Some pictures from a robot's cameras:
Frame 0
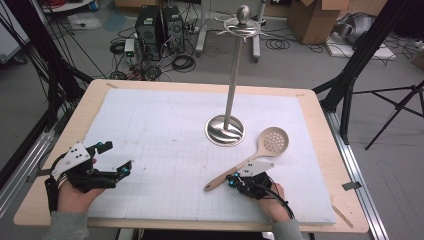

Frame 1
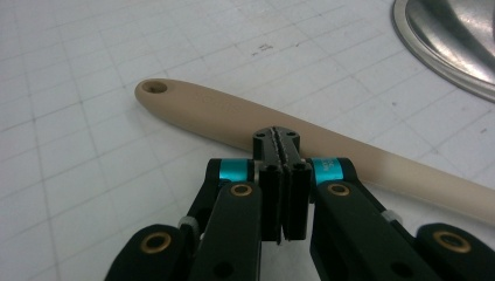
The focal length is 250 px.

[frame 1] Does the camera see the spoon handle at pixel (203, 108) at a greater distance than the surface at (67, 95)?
No

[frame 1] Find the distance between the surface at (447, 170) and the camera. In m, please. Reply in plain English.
Maybe 0.116 m.

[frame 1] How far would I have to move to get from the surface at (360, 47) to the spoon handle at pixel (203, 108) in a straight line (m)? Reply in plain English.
0.117 m or so.

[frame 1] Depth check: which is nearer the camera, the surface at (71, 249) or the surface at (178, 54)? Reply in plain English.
It looks like the surface at (71, 249) is nearer.

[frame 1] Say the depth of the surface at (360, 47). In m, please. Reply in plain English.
It's about 0.163 m away.

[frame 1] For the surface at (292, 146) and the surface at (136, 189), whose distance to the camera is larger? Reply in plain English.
The surface at (136, 189) is deeper.

